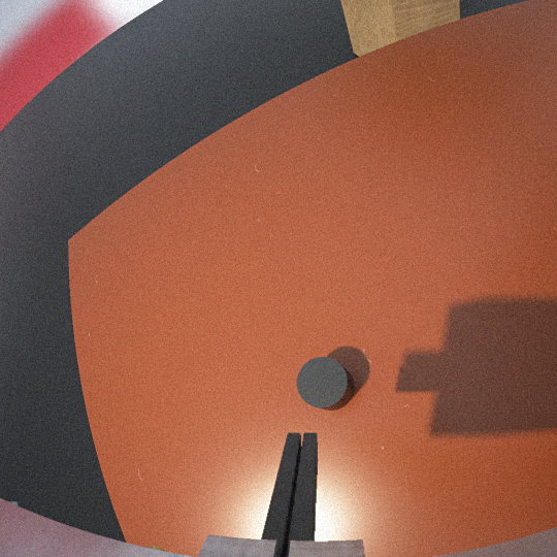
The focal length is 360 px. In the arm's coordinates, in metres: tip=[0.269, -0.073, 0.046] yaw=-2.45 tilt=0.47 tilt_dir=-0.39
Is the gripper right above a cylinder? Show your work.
Cylinder: at (325, 384)
Spot straight below the gripper: (345, 441)
Gap right in the image ≈ -0.005 m
Gap up in the image ≈ 0.034 m
Image right, in the arm's axes = (cos(yaw), sin(yaw)) = (cos(-2.45), sin(-2.45)) = (-0.770, -0.638)
Image up, in the arm's axes = (-sin(yaw), cos(yaw)) = (0.638, -0.770)
Move = gap right × image right + gap up × image up = -0.005 × (-0.770, -0.638) + 0.034 × (0.638, -0.770) = (0.026, -0.023) m
Target = tip + move = (0.269, -0.073) + (0.026, -0.023) = (0.295, -0.096) m
Distance to move = √(0.026² + (-0.023)²) = 0.035 m
Lined up (within 0.02 m)? 0.035 ≥ 0.02, so no
